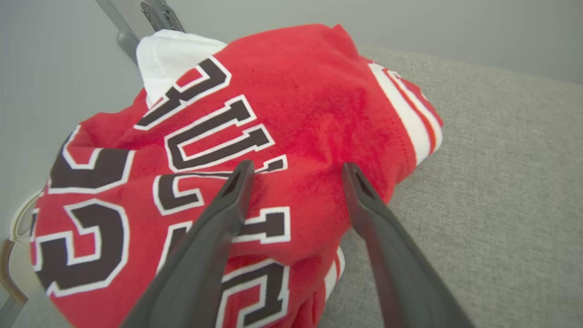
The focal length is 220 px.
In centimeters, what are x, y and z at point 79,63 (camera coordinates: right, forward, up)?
(-38.7, 38.4, 17.4)

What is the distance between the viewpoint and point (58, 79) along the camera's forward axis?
36.1 cm

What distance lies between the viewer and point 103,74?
0.430 metres

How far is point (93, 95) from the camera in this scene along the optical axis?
424mm

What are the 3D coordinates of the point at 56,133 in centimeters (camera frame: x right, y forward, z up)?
(-43.1, 38.4, 4.5)

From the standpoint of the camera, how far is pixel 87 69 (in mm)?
399

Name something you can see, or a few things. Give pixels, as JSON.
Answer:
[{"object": "crumpled red jersey garment", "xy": [296, 105]}]

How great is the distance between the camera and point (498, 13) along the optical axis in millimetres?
308

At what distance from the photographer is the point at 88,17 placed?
1.219ft

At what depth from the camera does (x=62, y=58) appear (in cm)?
35.7

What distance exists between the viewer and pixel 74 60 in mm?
375
